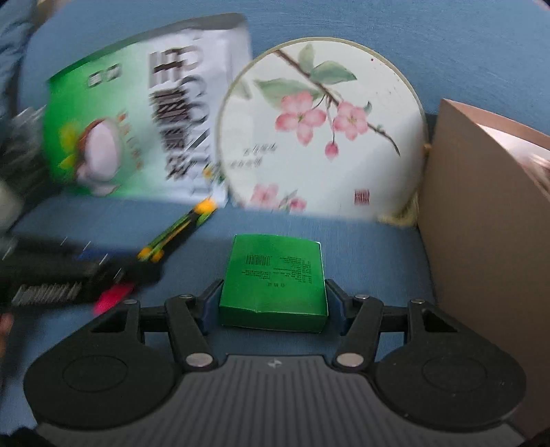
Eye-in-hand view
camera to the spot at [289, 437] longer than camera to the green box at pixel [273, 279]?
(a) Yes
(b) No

b

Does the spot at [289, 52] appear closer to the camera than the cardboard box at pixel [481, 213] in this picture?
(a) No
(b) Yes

a

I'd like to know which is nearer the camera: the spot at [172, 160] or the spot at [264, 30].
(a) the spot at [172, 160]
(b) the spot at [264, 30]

b

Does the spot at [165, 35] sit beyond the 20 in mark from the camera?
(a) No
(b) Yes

a

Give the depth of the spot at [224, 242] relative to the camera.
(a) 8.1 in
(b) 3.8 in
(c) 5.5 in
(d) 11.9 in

a

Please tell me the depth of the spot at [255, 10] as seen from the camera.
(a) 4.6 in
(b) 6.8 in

b

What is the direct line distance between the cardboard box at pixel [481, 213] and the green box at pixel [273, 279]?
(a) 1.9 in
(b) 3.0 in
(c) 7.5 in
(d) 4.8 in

d

